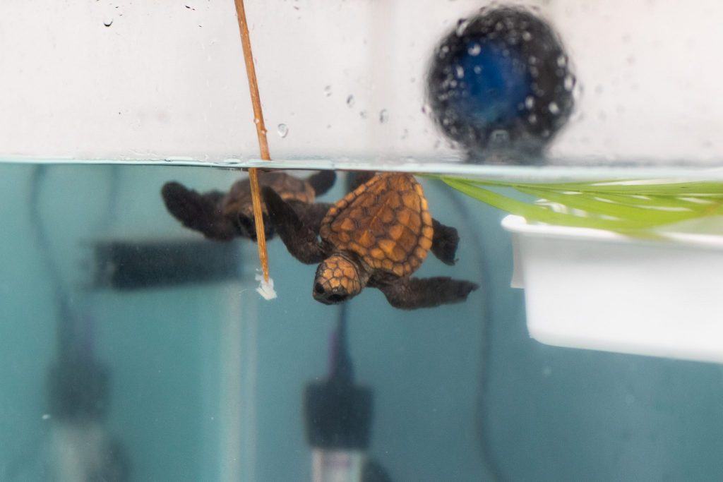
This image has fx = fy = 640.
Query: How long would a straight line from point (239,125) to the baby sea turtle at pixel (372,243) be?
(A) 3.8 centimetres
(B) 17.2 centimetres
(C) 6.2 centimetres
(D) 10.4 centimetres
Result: C
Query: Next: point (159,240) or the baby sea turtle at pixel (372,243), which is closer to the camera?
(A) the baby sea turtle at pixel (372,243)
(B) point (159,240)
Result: A
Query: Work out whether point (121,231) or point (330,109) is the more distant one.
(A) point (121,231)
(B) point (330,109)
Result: A
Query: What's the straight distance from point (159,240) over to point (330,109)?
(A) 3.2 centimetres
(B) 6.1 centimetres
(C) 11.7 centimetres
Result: C
